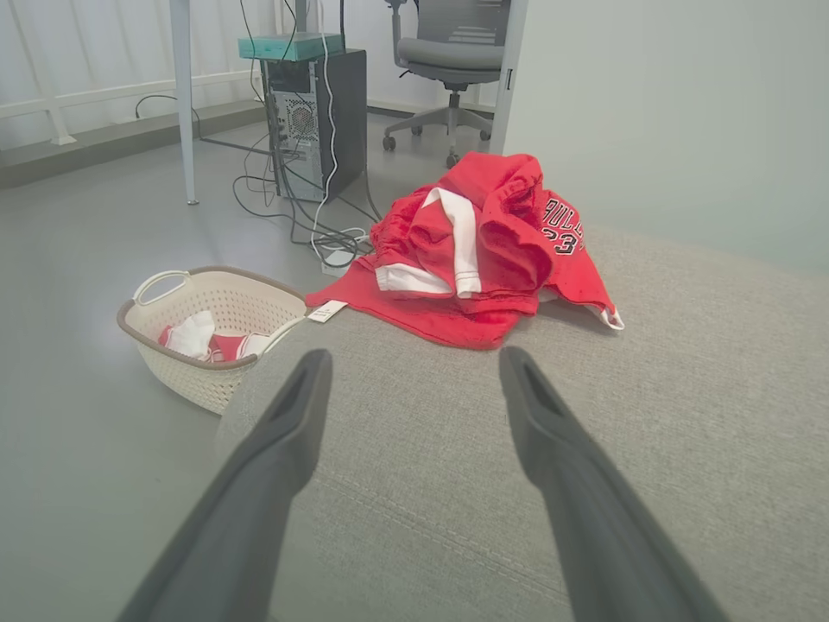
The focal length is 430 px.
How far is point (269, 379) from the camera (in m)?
0.33
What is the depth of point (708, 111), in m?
0.69
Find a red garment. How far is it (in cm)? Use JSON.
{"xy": [478, 238], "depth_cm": 33.7}
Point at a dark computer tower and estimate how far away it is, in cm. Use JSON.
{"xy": [294, 79], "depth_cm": 133.5}
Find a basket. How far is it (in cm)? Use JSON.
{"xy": [252, 303], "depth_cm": 85.4}
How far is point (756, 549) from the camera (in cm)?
22.1
